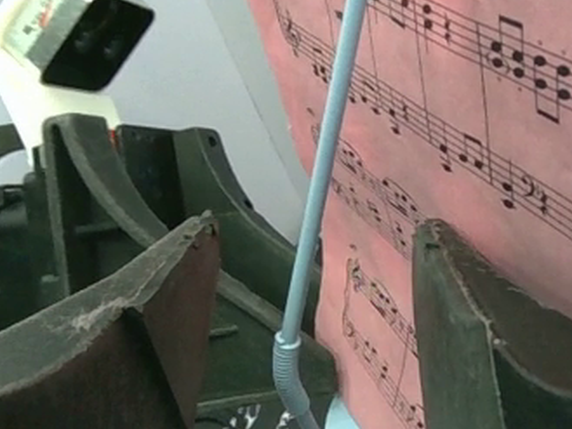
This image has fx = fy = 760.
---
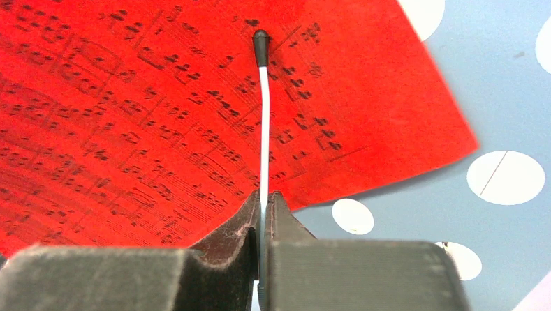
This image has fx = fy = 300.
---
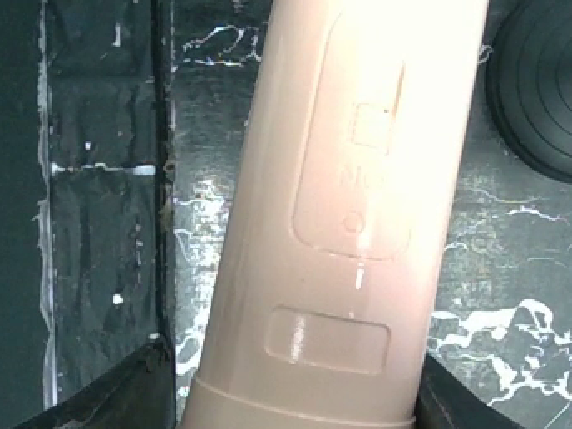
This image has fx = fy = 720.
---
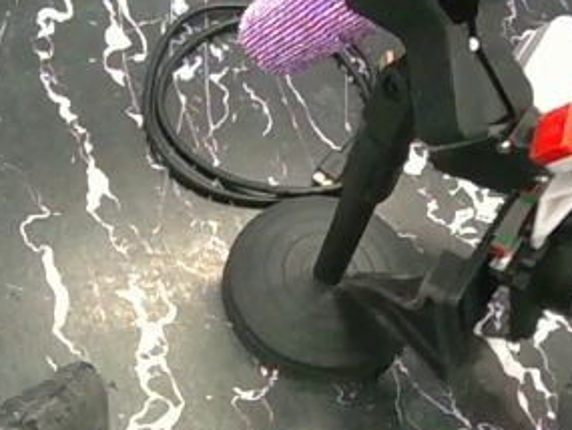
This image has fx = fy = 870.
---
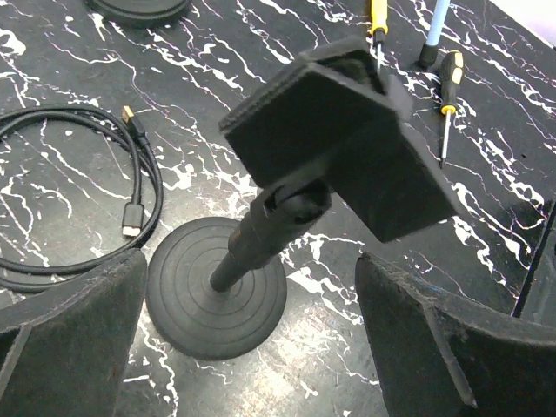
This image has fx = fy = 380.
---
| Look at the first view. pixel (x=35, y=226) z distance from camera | 27.2 centimetres. |
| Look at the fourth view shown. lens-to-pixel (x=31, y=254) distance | 47.2 centimetres. |
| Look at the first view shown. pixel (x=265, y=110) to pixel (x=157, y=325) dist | 81.0 centimetres. |
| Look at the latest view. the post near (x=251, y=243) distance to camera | 16.4 centimetres. |
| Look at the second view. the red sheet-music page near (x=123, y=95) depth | 14.7 centimetres. |
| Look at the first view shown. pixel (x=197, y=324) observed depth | 12.6 centimetres. |
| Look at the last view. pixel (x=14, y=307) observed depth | 8.5 centimetres. |
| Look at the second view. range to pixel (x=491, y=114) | 9.2 centimetres. |
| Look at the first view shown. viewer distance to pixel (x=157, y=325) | 10.0 centimetres. |
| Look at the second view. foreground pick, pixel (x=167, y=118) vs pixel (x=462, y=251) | Pixel (x=462, y=251). |
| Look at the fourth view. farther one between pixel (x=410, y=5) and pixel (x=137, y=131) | Pixel (x=137, y=131). |
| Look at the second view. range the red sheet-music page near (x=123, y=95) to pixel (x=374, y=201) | 12.7 centimetres. |
